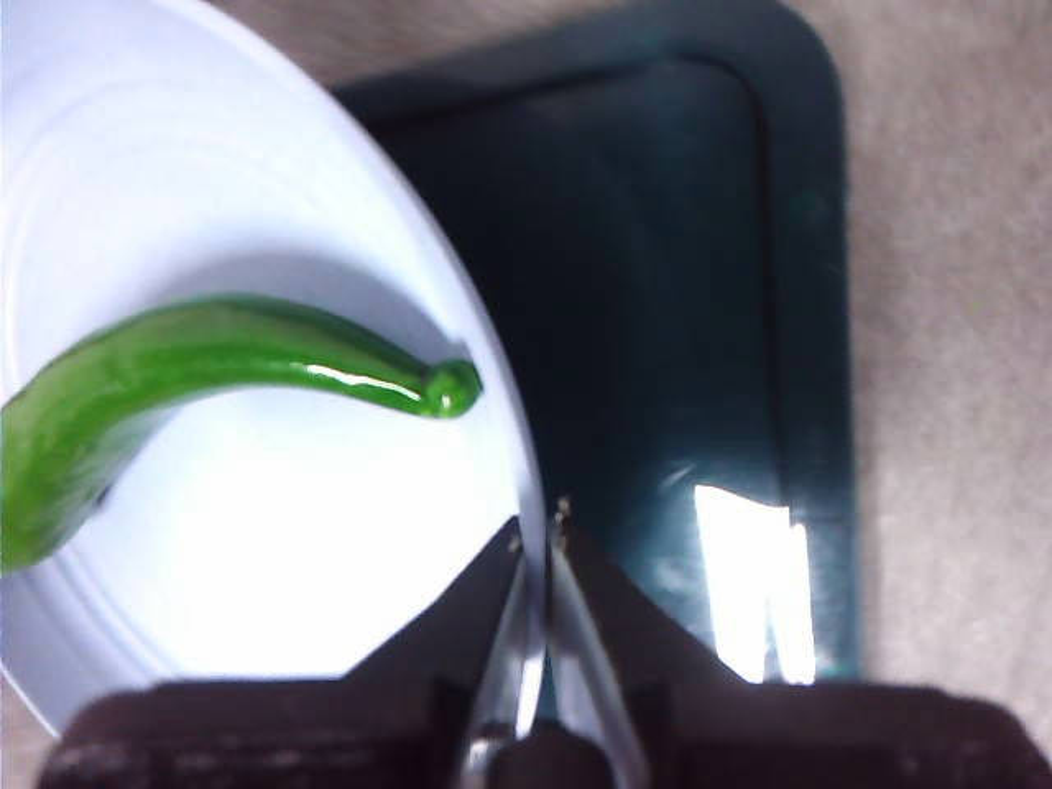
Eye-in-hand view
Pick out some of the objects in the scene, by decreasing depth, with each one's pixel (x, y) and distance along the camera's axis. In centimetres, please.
green chili pepper: [86, 415], 16.3 cm
dark green tray: [643, 204], 14.9 cm

